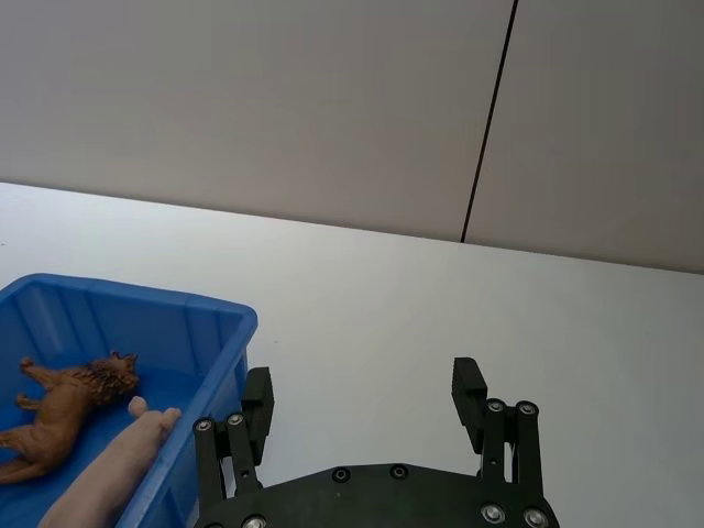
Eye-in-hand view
straight-line distance the surface at column 381, row 151 to the surface at column 469, row 469 = 33.7 cm
depth to the surface at column 469, row 469 = 28.6 cm
distance between the surface at column 186, row 150 and the surface at column 559, row 217 = 44.8 cm
sensor-to-surface at column 312, row 158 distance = 50.9 cm
